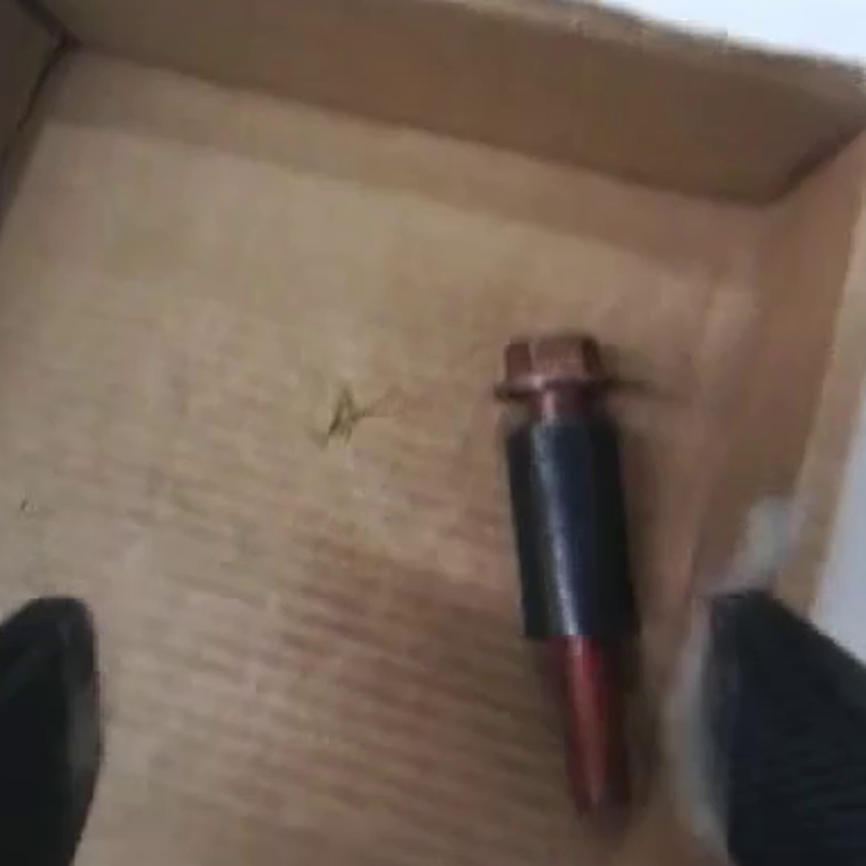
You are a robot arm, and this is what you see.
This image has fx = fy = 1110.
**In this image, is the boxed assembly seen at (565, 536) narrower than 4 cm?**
yes

